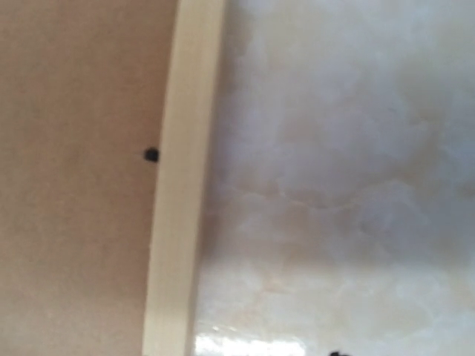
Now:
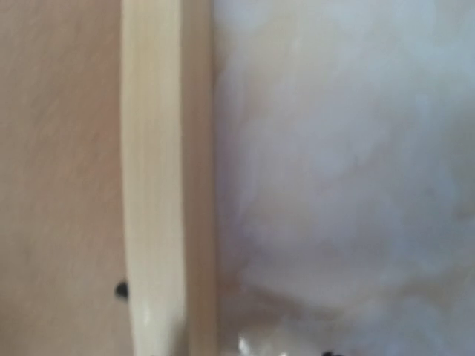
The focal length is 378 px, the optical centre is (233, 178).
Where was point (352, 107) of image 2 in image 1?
[338, 61]
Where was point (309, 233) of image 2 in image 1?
[320, 145]
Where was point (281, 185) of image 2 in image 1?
[298, 115]
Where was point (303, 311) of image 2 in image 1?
[324, 200]
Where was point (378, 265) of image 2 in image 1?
[367, 161]
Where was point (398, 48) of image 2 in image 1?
[361, 25]
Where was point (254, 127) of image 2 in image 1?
[275, 78]
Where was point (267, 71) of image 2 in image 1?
[280, 41]
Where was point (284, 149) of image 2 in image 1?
[298, 91]
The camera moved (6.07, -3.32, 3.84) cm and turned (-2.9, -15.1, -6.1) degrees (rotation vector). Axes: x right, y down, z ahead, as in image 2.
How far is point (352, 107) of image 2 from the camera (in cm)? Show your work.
Same point in image 1: (338, 61)
Lens distortion: too large to triangulate
Estimated depth ≈ 10.7 cm
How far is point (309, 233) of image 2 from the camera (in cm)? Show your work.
Same point in image 1: (320, 145)
Lens distortion: small
Without the rotation = (320, 145) rotated by (2.9, 15.1, 6.1) degrees = (440, 137)
Shift in x = 440 - 309 = 131 px
Pixels from centre = 440 - 233 = 207 px
Depth = (focal length × move right - pixels from centre × move ahead) / shift = (378 × 6.07 - 207 × 3.84) / 131 = (2294.46 - 794.88) / 131 = 1499.58 / 131 = 11.4 cm
